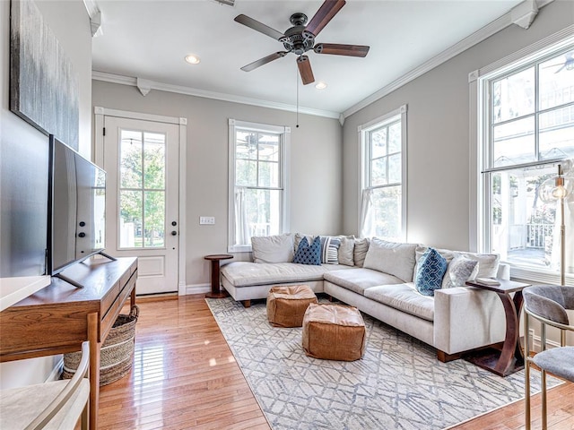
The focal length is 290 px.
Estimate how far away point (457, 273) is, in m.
2.463
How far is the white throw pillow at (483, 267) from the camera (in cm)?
251.4
